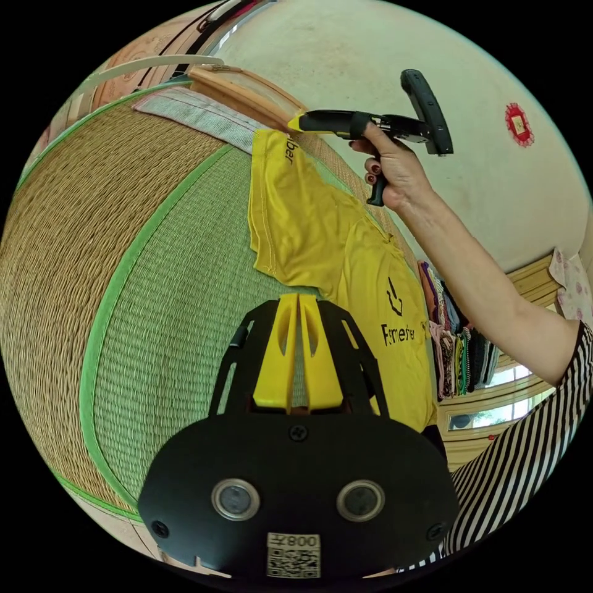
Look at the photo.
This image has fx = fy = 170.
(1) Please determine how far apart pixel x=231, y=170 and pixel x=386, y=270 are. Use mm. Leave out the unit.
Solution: 412
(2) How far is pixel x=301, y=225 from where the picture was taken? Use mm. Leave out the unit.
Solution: 231
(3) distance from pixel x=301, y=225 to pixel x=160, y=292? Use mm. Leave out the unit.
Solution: 193
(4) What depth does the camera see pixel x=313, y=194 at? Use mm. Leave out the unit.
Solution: 281
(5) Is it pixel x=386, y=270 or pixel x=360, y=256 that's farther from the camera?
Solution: pixel x=386, y=270
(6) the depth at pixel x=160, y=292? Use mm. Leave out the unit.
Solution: 105
